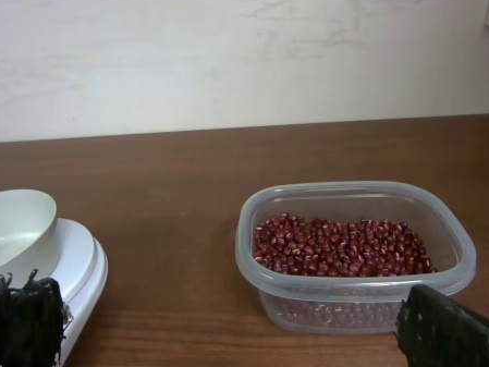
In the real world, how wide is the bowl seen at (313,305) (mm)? 157 mm or so.
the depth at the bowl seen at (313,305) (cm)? About 23.9 cm.
